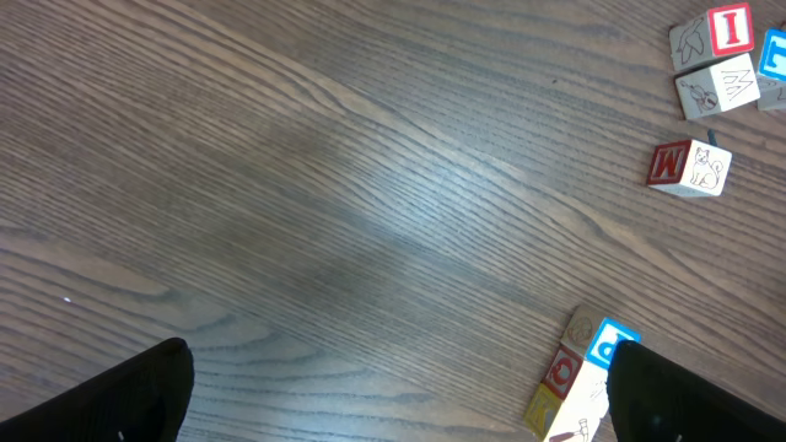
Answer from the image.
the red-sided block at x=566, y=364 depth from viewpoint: 10.4 in
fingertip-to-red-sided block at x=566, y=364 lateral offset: right by 4.5 in
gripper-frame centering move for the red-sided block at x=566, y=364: right by 4.5 in; down by 5.1 in
